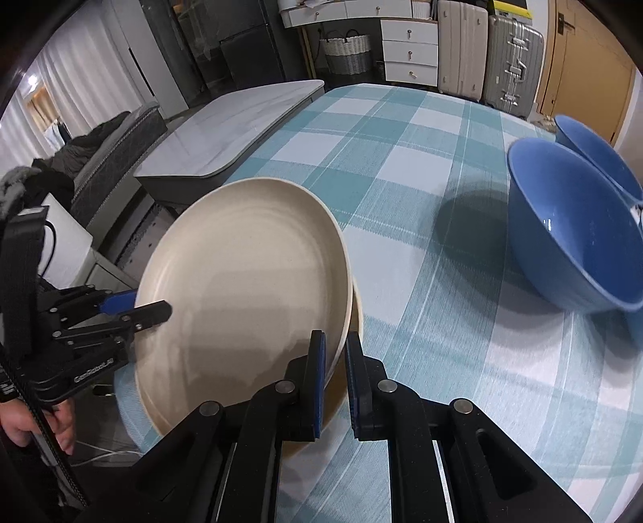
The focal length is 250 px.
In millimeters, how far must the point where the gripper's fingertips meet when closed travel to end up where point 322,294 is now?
34

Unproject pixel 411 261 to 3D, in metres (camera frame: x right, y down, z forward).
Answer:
(0.066, -0.015, 0.200)

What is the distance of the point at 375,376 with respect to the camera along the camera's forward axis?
8.3 centimetres

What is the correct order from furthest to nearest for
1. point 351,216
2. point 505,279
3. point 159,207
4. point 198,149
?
point 159,207, point 198,149, point 351,216, point 505,279

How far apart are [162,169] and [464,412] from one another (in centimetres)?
84.3

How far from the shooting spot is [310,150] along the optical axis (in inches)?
11.68

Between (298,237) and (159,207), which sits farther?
(159,207)

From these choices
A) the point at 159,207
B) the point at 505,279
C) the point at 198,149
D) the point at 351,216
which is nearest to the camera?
the point at 505,279

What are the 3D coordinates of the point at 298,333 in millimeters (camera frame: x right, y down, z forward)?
(-20, 33, 145)

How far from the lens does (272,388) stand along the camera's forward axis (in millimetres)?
75

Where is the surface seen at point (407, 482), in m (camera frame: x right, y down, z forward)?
(0.017, 0.045, 0.039)

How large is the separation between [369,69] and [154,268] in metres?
1.853

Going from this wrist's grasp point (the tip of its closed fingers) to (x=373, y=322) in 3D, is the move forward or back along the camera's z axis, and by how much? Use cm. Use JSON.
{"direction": "forward", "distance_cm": 5.3}

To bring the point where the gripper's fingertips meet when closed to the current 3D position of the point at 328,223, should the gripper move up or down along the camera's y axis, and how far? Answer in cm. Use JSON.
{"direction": "up", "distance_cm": 7.1}

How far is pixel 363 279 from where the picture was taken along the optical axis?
19.9 centimetres

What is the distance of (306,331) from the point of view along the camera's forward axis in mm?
143

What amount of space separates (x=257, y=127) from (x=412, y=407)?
68.0cm

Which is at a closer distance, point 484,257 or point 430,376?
point 430,376

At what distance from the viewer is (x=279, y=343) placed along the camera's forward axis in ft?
0.478

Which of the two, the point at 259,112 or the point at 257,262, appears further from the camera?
the point at 259,112

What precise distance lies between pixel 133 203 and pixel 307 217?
1.525 metres

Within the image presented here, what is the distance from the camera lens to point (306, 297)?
0.500 ft

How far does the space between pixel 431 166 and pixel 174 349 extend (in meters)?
0.317

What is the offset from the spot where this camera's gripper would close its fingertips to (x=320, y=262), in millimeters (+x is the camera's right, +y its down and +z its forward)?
(-9, -47, 27)

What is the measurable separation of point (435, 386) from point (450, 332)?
0.140ft

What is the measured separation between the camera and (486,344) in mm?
158

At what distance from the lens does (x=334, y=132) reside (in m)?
0.312
